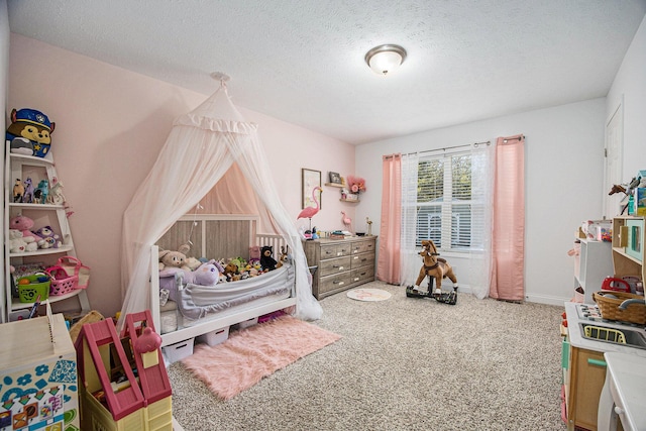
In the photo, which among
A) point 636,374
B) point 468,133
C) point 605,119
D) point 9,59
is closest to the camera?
point 636,374

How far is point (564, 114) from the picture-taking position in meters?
3.41

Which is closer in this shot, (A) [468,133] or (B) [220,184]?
(B) [220,184]

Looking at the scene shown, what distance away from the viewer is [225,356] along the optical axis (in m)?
2.25

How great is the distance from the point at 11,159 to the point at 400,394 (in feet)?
10.3

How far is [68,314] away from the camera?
227 centimetres

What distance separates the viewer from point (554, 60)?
2391 millimetres

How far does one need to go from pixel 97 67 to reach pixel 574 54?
13.2 ft

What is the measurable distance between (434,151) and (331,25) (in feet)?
9.72

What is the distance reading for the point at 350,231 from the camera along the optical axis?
5.25 meters

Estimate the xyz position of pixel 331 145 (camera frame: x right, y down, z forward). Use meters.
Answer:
(0.15, -1.19, 4.80)

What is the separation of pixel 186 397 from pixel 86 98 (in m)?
2.52

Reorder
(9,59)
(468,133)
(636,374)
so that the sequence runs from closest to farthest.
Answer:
(636,374)
(9,59)
(468,133)

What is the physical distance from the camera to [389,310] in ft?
11.0

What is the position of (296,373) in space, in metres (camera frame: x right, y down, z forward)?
(-0.19, 1.14, 2.03)

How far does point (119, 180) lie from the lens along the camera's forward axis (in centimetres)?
258

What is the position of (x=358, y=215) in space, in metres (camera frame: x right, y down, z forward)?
(0.67, 0.00, 5.29)

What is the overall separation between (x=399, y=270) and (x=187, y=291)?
332 cm

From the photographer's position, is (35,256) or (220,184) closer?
(35,256)

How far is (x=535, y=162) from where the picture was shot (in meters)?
3.60

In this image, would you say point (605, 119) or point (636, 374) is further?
point (605, 119)

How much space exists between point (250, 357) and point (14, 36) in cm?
301

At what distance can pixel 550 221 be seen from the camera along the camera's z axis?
3514mm
